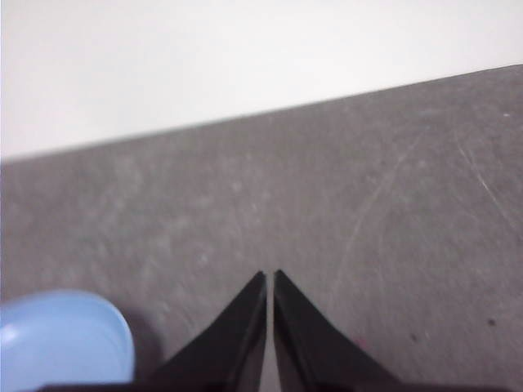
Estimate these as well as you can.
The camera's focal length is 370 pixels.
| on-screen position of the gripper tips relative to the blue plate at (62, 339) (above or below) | above |
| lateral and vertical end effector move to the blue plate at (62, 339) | 16.6 cm to the left / 14.4 cm down |
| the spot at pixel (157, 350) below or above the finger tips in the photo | below |
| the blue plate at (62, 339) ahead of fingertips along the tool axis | 13.1 cm |
